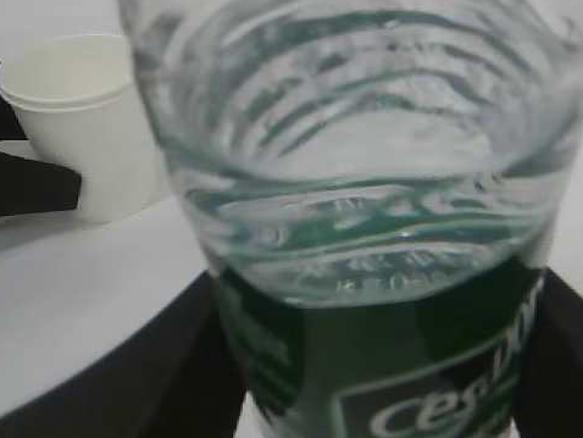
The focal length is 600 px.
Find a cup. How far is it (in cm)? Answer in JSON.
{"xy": [78, 117], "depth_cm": 30.6}
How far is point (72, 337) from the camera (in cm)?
28.1
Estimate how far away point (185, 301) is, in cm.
9.5
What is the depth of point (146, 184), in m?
0.362
